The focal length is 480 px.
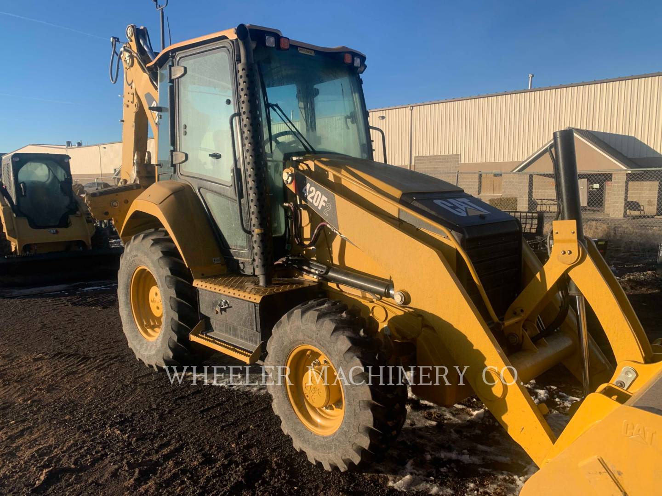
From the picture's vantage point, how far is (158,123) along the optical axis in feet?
16.2

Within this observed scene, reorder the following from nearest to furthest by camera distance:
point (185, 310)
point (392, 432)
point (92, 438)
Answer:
point (392, 432) < point (92, 438) < point (185, 310)

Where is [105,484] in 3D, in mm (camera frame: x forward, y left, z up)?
(3002, 1397, -1466)

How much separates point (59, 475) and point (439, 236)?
289 cm

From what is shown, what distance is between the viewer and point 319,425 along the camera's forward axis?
3.21 meters

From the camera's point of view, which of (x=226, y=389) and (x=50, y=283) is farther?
(x=50, y=283)

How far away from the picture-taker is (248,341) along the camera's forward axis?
3658mm

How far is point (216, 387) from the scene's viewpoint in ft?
14.4

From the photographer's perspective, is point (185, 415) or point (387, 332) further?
point (185, 415)

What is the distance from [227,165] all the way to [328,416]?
2.15 m

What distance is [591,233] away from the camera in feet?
39.1

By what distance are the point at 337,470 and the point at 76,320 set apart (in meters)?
4.98

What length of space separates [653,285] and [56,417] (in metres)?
8.36

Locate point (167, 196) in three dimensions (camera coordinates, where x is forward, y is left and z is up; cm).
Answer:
(429, 145, 45)

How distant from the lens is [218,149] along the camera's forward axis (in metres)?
4.09

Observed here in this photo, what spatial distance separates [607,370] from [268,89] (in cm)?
329

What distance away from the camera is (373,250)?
3.25 metres

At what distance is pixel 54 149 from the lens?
53281mm

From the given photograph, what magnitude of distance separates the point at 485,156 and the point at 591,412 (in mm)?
27065

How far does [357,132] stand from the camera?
457 centimetres

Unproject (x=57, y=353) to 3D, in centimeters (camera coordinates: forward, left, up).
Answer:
(527, 298, -115)

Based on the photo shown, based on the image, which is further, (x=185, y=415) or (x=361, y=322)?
(x=185, y=415)

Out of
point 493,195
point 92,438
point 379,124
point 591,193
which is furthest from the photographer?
point 379,124
